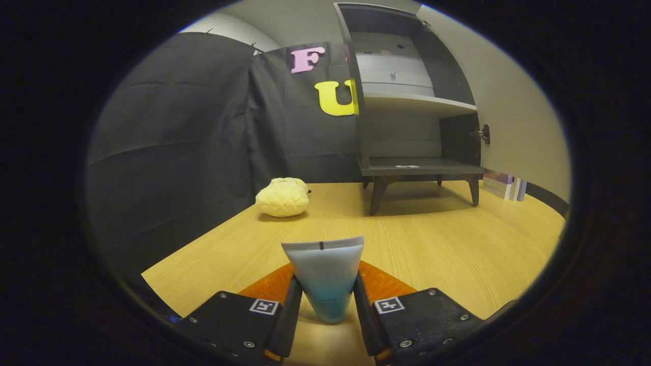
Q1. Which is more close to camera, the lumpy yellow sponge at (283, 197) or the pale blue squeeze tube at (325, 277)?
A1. the pale blue squeeze tube

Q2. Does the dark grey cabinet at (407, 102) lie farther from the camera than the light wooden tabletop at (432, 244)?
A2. yes

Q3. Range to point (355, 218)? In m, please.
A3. 0.371 metres

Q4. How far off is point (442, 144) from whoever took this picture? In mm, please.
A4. 520 millimetres

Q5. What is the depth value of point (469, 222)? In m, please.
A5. 0.270 metres

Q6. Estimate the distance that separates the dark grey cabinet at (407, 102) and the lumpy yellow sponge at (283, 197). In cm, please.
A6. 39.7 centimetres

